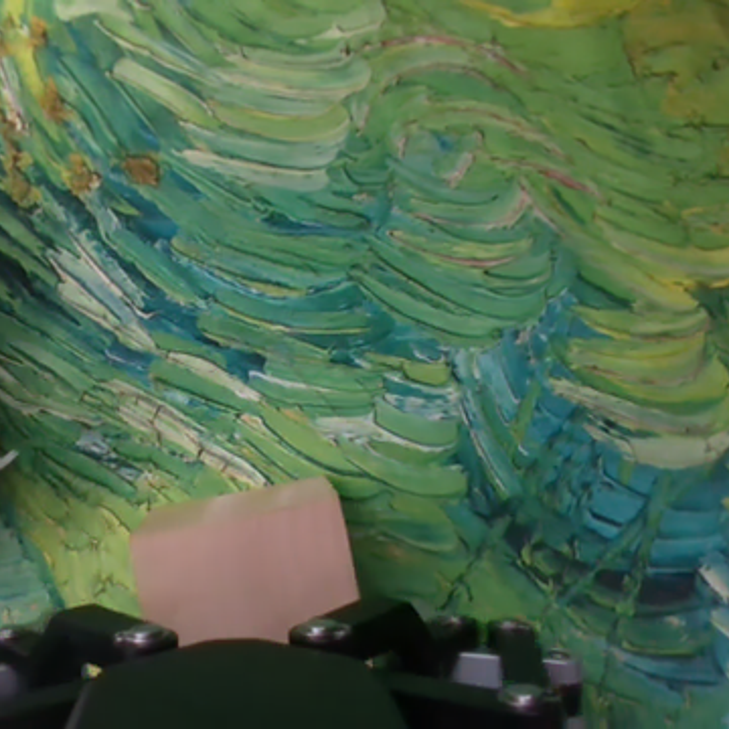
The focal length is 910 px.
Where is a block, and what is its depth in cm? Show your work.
Position in the image: (239, 555)
Edges: (138, 589), (350, 550)
Apparent span = √((350 - 138)² + (589 - 550)²) = 216 px
Actual span ≈ 5.8 cm
Depth = focal length · actual span / apparent span = 910 · 5.8 / 216 = 24.4 cm
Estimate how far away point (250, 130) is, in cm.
31.3
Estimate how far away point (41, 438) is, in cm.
31.0
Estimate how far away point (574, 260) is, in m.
0.310
